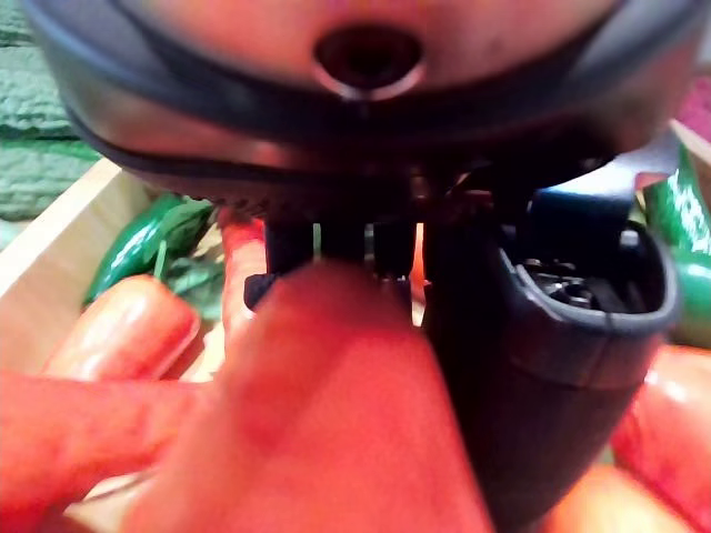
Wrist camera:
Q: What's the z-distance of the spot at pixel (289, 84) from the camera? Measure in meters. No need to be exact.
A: 0.04 meters
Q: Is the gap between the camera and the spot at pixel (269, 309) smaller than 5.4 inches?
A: yes
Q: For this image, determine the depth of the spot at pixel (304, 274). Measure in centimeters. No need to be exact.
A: 8 centimeters
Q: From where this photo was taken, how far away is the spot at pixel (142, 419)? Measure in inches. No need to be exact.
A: 4 inches
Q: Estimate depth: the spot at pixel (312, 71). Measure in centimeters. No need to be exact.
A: 4 centimeters
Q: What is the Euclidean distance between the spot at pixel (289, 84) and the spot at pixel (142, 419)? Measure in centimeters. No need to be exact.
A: 9 centimeters
